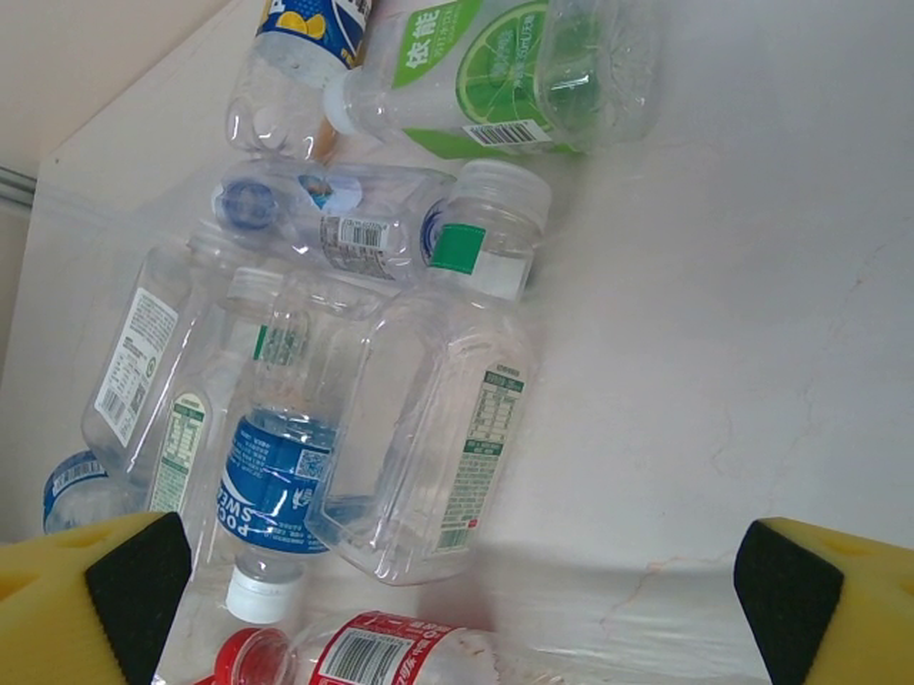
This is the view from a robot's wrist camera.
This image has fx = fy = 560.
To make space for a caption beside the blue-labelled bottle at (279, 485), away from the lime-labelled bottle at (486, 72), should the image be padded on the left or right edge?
left
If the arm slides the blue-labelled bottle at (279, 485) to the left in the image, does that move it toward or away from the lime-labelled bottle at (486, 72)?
away from
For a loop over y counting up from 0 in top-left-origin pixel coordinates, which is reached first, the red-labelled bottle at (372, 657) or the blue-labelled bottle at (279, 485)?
the blue-labelled bottle
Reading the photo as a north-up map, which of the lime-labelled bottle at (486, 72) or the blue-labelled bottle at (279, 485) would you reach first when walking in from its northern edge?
the lime-labelled bottle
